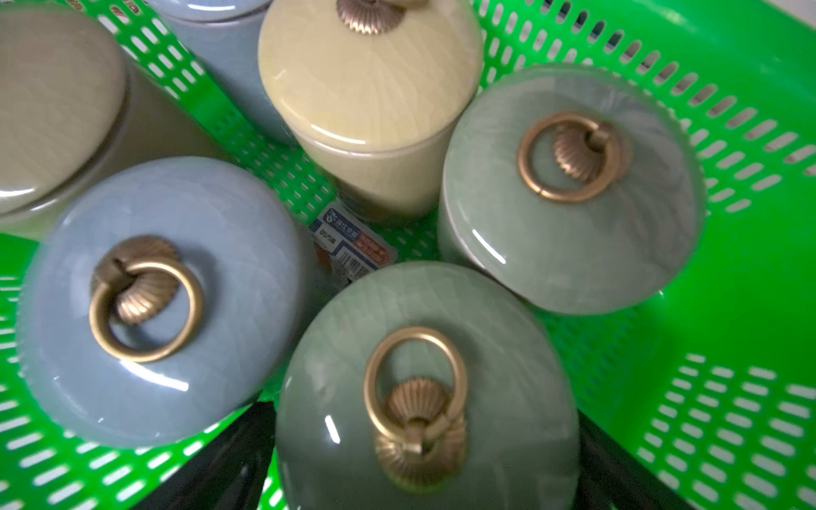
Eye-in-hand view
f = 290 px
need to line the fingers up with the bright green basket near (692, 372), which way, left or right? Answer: right
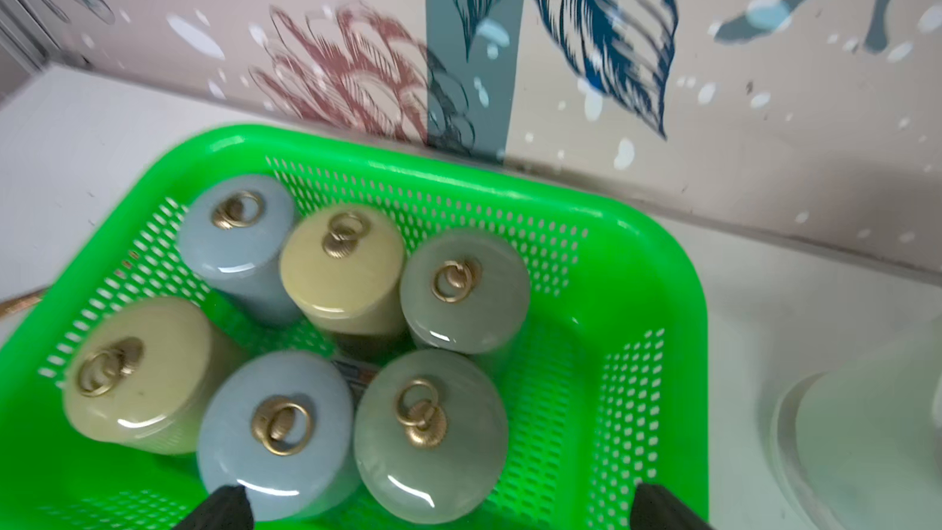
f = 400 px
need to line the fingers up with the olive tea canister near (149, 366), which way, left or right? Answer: left
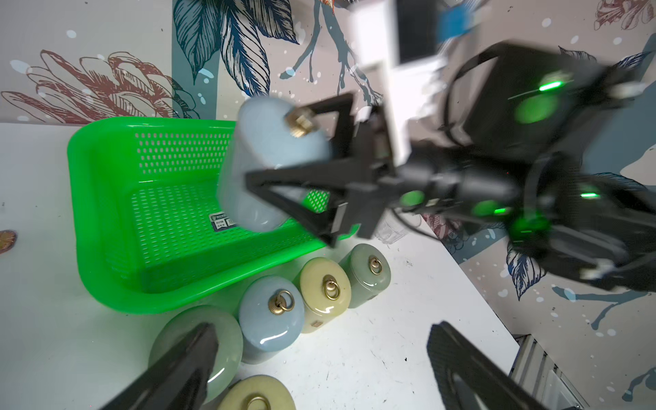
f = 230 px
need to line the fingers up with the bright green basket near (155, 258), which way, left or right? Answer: left
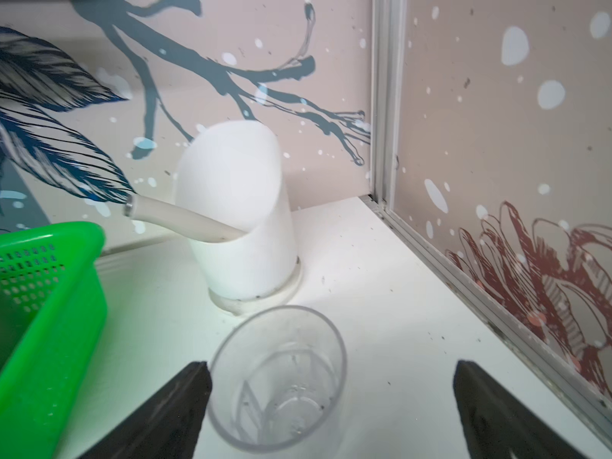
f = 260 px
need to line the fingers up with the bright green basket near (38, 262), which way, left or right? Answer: left
